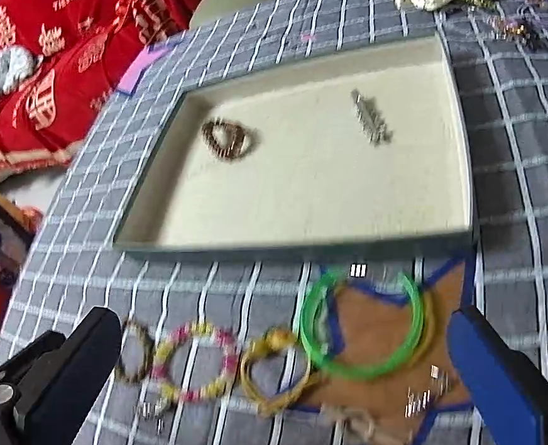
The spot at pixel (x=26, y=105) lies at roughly 141.5 centimeters from the camera.
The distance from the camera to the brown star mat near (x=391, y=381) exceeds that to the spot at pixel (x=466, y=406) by 2.7 centimeters.
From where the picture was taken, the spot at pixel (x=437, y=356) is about 19.9 centimeters away.
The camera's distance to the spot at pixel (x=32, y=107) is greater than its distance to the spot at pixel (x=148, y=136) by 92.3 centimeters.
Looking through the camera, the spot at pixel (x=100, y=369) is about 9.1 centimeters away.
